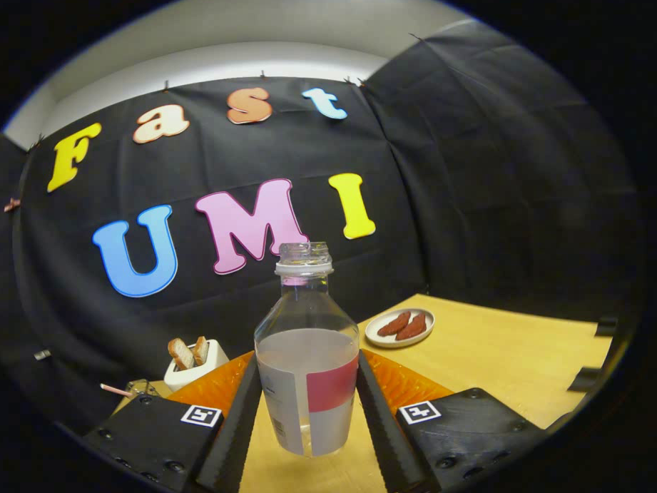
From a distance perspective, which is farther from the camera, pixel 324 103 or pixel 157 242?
pixel 324 103

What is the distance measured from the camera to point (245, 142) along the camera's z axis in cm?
77.3

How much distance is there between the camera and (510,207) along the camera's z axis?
0.747 meters

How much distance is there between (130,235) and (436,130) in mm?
1349

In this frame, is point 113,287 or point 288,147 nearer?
point 113,287

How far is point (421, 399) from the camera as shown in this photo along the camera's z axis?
0.254 feet

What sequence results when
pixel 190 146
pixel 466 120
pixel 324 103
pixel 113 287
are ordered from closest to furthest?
pixel 113 287 < pixel 190 146 < pixel 466 120 < pixel 324 103

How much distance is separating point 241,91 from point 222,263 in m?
0.898

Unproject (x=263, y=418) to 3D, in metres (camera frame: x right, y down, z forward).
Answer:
(-0.116, 0.371, 0.312)

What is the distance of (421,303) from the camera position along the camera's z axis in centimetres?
77.8

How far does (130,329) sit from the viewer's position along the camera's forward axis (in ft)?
1.611

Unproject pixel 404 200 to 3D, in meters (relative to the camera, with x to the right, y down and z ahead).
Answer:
(0.385, -0.265, 1.114)

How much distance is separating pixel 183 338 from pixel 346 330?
27.77 inches

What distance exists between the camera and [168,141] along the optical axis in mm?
630

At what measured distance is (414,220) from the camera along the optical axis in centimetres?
112.9

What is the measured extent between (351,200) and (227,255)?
54.8 cm

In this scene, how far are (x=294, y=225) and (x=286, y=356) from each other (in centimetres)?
73.0

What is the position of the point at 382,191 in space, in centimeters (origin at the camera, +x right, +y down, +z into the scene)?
(25.5, -29.5, 104.8)

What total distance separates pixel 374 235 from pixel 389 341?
1.766 ft

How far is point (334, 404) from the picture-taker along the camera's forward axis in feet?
0.343

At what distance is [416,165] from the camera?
107.8 centimetres

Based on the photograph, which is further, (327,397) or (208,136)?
(208,136)

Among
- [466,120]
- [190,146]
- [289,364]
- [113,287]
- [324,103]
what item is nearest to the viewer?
[289,364]
